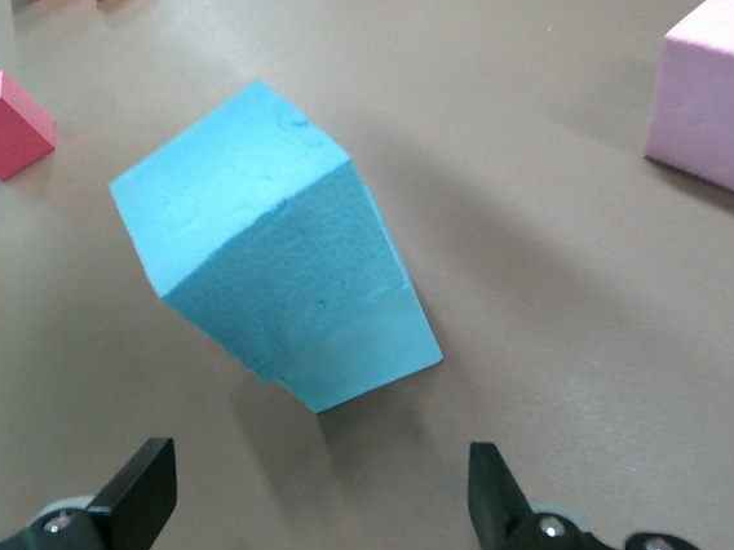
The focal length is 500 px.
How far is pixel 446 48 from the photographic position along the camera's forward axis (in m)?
0.35

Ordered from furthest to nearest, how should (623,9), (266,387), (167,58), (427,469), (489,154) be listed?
1. (167,58)
2. (623,9)
3. (489,154)
4. (266,387)
5. (427,469)

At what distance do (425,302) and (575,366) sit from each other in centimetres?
7.2

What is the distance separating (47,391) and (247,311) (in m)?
0.21

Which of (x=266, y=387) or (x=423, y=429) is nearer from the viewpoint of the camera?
(x=423, y=429)

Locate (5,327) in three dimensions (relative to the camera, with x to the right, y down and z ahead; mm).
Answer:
(-245, 35, 333)

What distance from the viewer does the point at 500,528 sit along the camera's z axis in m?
0.12

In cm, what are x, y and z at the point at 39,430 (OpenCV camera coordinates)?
(-18.1, 8.6, 27.2)

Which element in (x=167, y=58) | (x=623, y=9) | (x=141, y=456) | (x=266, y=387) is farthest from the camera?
(x=167, y=58)

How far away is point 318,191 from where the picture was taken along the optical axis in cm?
13.0

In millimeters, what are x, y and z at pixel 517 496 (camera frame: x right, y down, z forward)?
(35, 52, 118)

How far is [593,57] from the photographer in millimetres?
299

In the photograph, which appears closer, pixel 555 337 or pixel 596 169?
pixel 555 337

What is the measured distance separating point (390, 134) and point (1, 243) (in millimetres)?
326

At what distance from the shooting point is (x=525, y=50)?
1.061 ft

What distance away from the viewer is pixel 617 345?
7.89 inches

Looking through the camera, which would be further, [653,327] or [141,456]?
[653,327]

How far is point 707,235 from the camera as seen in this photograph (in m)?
0.21

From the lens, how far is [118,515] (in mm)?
114

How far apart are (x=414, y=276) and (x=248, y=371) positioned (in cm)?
9.5

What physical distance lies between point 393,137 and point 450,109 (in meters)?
0.04

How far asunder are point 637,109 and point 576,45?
7.2 centimetres

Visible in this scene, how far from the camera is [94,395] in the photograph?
27.3 cm
